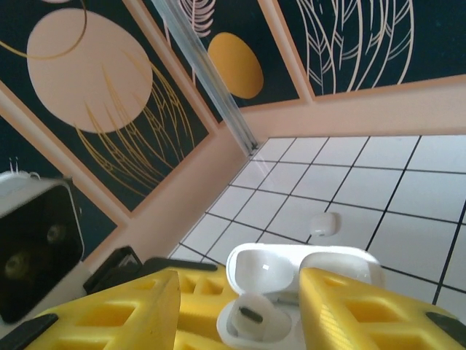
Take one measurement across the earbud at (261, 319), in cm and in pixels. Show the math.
Physical span ≈ 2.1 cm
Endpoints: (232, 310), (290, 329)
Span in pixels = sqrt((290 - 232)^2 + (329 - 310)^2) = 61 px
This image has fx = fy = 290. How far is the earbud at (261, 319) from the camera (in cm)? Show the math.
Distance = focal length * physical span / span in pixels = 290 * 2.1 / 61 = 10.0 cm
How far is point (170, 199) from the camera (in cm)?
75.6
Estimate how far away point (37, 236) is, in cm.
10.6
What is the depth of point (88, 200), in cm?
62.9
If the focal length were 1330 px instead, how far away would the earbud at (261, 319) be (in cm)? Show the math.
Distance = focal length * physical span / span in pixels = 1330 * 2.1 / 61 = 45.8 cm
